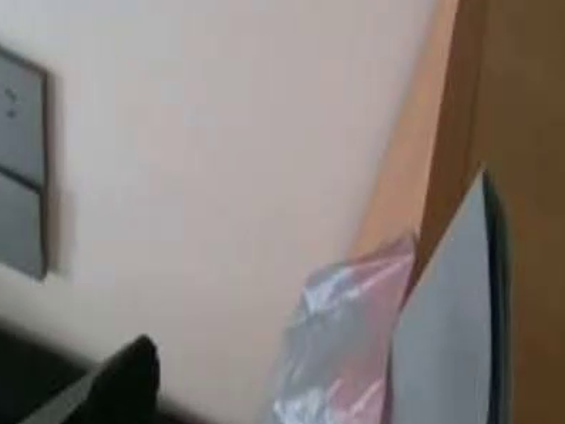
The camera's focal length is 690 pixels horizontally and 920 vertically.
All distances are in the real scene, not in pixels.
distance from the spot at pixel (168, 188) to the spot at pixel (419, 98) - 261 mm
measured depth of the spot at pixel (168, 188) - 544 mm
the spot at pixel (419, 98) distance to camera - 332 mm
camera range to the spot at pixel (561, 130) - 248 mm
distance camera to the spot at pixel (312, 118) - 465 mm
the spot at pixel (17, 356) camera distance - 688 mm
